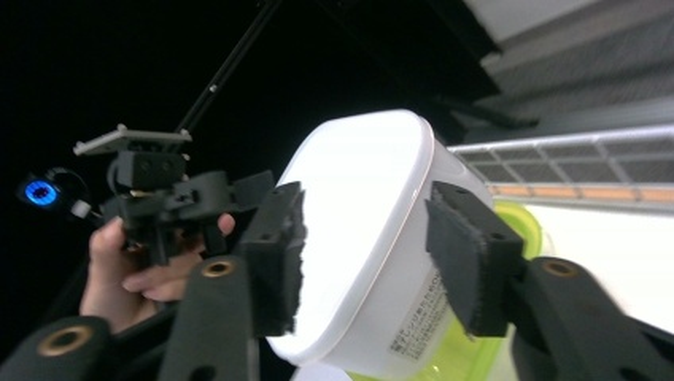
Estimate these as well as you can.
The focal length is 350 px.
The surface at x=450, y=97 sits 143cm from the camera.
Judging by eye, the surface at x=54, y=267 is 96cm from the camera.
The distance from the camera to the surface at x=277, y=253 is 8cm.
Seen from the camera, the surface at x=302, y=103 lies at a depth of 125cm.
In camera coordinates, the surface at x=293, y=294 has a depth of 8cm.
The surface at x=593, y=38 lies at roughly 121cm from the camera.
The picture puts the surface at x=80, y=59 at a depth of 93cm.
